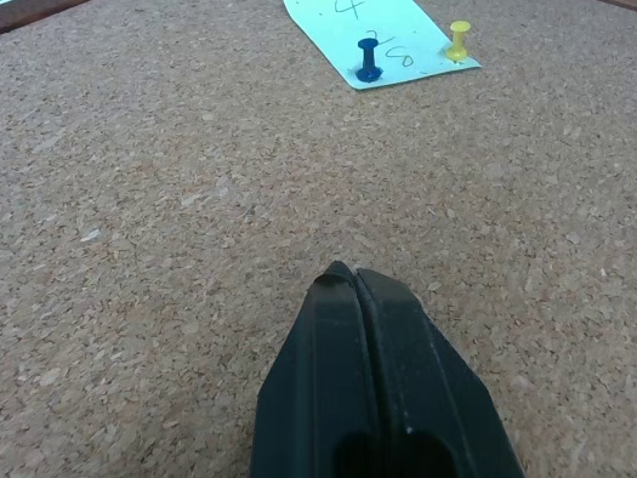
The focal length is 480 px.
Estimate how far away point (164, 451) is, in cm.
8.5
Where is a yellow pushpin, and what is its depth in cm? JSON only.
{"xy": [455, 52], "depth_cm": 17.5}
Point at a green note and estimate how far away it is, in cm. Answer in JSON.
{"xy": [342, 3], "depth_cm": 20.2}
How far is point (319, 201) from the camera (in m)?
0.13
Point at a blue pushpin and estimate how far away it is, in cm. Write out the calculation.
Position in the image: (369, 73)
Edges: (369, 38), (369, 81)
Size in pixels = 81 − 38 = 43 px
Actual size ≈ 1.4 cm
Depth = focal length × actual size ÷ size in pixels = 480 × 1.4 ÷ 43 = 15.6 cm
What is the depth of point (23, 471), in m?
0.08
